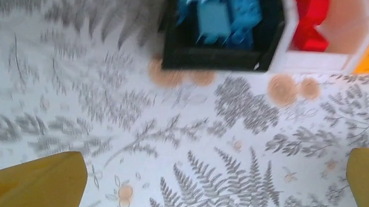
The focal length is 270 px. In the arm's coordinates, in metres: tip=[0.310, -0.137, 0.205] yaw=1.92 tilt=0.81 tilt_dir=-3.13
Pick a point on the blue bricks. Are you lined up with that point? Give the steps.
Blue bricks: pixel (214, 19)
Going straight down, the gripper lands at: (153, 152)
Gap right in the picture ≈ 0.050 m
Gap up in the picture ≈ 0.133 m
Picture right, in the arm's axes = (cos(yaw), sin(yaw)) = (cos(1.92), sin(1.92)) = (-0.342, 0.940)
Picture up, in the arm's axes = (-sin(yaw), cos(yaw)) = (-0.940, -0.342)
Move = gap right × picture right + gap up × picture up = 0.050 × (-0.342, 0.940) + 0.133 × (-0.940, -0.342) = (-0.142, 0.002) m
Target = tip + move = (0.310, -0.137) + (-0.142, 0.002) = (0.168, -0.135) m
Length of the move = √((-0.142)² + 0.002²) = 0.142 m
Lined up (within 0.02 m)? 0.142 ≥ 0.02, so no
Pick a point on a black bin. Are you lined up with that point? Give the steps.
Black bin: pixel (216, 60)
Going straight down, the gripper lands at: (153, 152)
Gap right in the picture ≈ 0.054 m
Gap up in the picture ≈ 0.091 m
Picture right, in the arm's axes = (cos(yaw), sin(yaw)) = (cos(1.92), sin(1.92)) = (-0.342, 0.940)
Picture up, in the arm's axes = (-sin(yaw), cos(yaw)) = (-0.940, -0.342)
Move = gap right × picture right + gap up × picture up = 0.054 × (-0.342, 0.940) + 0.091 × (-0.940, -0.342) = (-0.104, 0.020) m
Target = tip + move = (0.310, -0.137) + (-0.104, 0.020) = (0.206, -0.117) m
Length of the move = √((-0.104)² + 0.020²) = 0.106 m
Lined up (within 0.02 m)? 0.106 ≥ 0.02, so no
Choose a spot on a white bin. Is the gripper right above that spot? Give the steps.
White bin: pixel (317, 61)
Going straight down, the gripper lands at: (153, 152)
Gap right in the picture ≈ 0.182 m
Gap up in the picture ≈ 0.100 m
Picture right, in the arm's axes = (cos(yaw), sin(yaw)) = (cos(1.92), sin(1.92)) = (-0.342, 0.940)
Picture up, in the arm's axes = (-sin(yaw), cos(yaw)) = (-0.940, -0.342)
Move = gap right × picture right + gap up × picture up = 0.182 × (-0.342, 0.940) + 0.100 × (-0.940, -0.342) = (-0.156, 0.137) m
Target = tip + move = (0.310, -0.137) + (-0.156, 0.137) = (0.154, 0.000) m
Length of the move = √((-0.156)² + 0.137²) = 0.208 m
Lined up (within 0.02 m)? 0.208 ≥ 0.02, so no
